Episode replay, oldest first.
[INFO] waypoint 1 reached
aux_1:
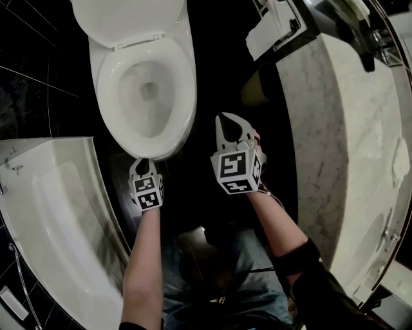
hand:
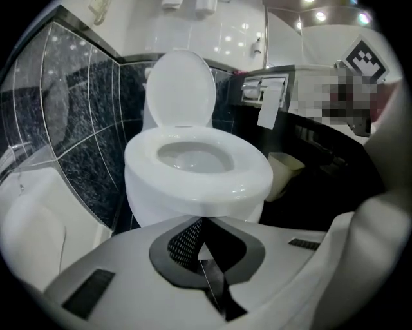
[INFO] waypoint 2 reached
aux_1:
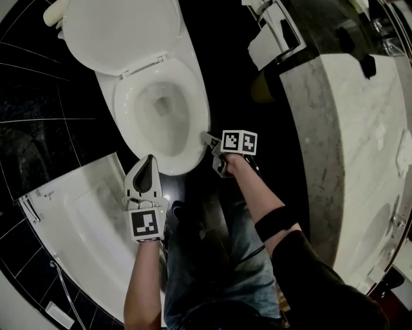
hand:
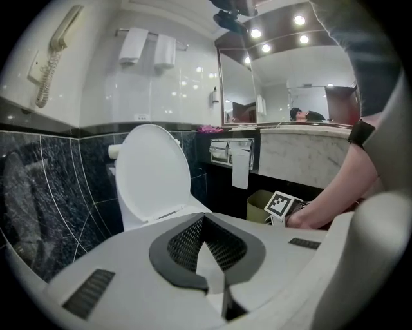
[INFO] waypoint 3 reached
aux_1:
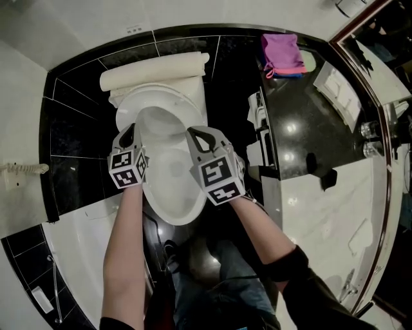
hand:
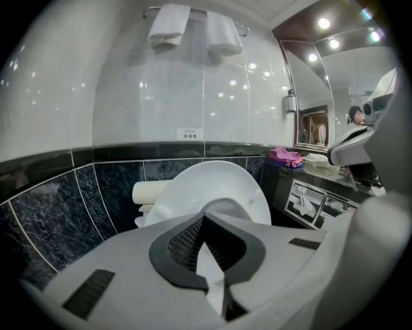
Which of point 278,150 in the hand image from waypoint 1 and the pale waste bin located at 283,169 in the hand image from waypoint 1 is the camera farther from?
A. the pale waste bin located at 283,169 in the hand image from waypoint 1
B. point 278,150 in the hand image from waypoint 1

B. point 278,150 in the hand image from waypoint 1

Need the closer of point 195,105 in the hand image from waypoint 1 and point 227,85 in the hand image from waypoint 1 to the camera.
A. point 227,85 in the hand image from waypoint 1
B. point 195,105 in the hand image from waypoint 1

B. point 195,105 in the hand image from waypoint 1

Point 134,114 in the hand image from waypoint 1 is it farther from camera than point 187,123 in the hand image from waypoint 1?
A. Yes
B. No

A. Yes

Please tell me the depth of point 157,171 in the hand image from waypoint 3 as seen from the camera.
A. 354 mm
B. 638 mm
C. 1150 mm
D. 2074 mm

A. 354 mm

